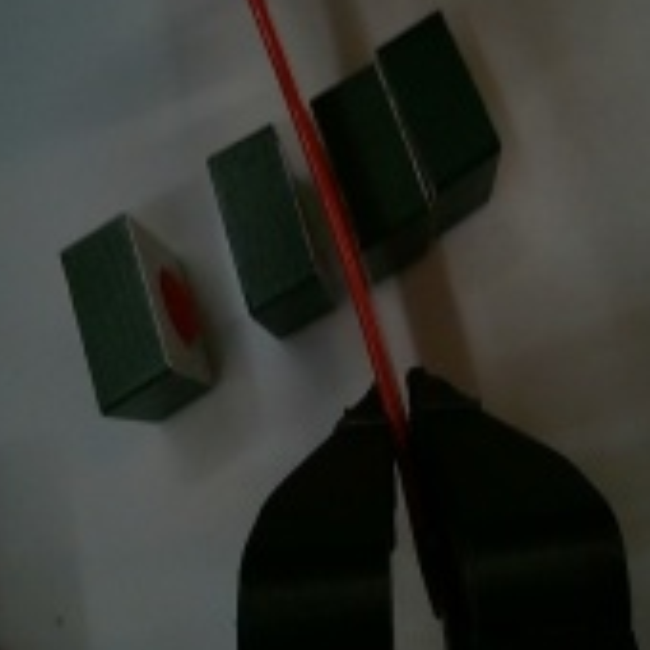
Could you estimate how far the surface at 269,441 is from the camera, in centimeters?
18.6 cm
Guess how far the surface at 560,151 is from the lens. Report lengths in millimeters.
181 mm
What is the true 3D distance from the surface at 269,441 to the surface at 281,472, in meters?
0.008 m
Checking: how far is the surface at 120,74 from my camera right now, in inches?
8.5 in
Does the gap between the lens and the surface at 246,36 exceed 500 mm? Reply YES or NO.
NO
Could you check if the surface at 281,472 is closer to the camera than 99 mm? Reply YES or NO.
NO
